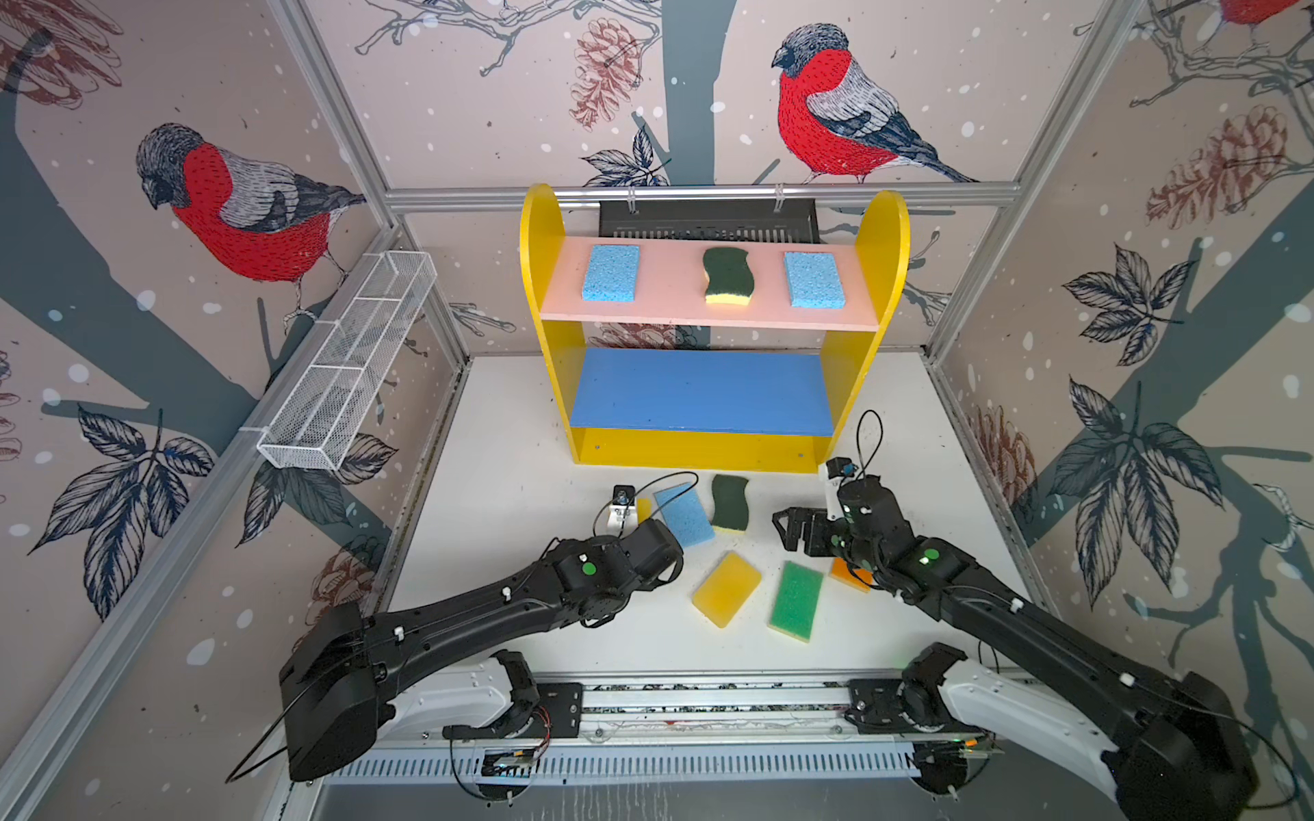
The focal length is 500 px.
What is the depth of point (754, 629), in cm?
82.7
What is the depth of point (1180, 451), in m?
0.65
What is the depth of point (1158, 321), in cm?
67.4
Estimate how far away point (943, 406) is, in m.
1.14
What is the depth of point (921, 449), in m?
1.06
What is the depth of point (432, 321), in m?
1.16
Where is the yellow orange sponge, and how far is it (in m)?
(729, 582), 0.877 m
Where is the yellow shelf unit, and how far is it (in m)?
(729, 407), 0.942 m
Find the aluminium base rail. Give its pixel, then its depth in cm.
(597, 707), 76.2 cm
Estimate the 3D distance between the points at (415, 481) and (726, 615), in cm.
70.5
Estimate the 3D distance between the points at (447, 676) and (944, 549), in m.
0.59
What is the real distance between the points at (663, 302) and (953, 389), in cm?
84.6
